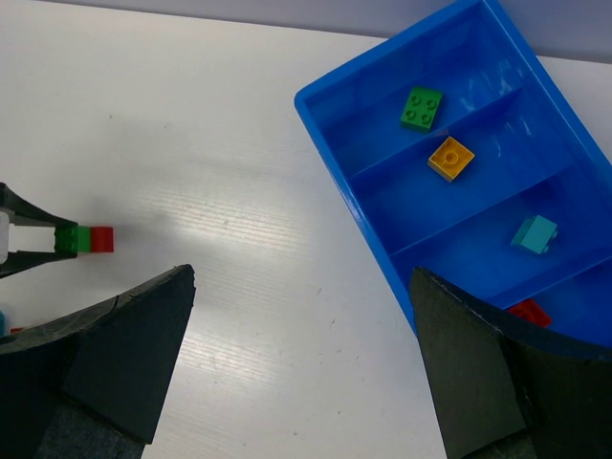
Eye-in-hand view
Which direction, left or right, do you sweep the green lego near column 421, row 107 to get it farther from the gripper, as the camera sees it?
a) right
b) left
a) right
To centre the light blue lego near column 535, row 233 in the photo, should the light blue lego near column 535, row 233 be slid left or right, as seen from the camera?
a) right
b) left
b) left
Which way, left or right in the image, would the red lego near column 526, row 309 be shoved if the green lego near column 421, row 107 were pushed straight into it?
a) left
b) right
b) right
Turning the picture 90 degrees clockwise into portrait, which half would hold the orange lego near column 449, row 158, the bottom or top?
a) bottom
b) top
a) bottom
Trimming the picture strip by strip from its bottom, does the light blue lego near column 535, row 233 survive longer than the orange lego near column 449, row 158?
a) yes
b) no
b) no
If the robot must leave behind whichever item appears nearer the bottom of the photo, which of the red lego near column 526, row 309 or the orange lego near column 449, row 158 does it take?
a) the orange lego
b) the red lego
a) the orange lego
